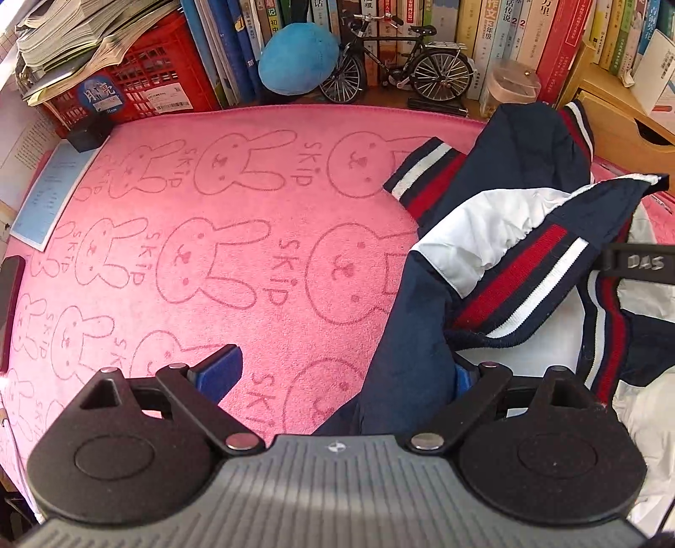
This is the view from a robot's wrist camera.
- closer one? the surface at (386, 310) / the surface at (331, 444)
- The surface at (331, 444)
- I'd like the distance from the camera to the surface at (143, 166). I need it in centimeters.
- 29.5 cm
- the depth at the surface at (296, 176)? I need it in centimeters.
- 26.4 cm
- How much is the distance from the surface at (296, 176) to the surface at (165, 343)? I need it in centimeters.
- 18.0 cm
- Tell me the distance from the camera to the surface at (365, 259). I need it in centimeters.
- 22.9 cm
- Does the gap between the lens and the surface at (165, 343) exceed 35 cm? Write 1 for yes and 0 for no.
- 0
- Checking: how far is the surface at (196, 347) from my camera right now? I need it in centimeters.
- 21.6 cm
